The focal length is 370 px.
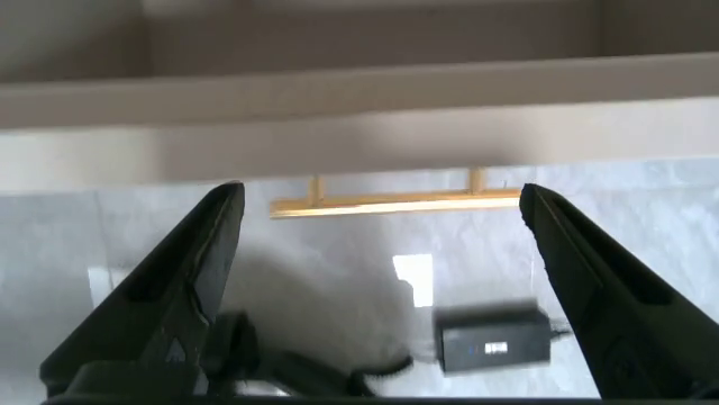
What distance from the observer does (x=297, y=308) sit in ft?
2.383
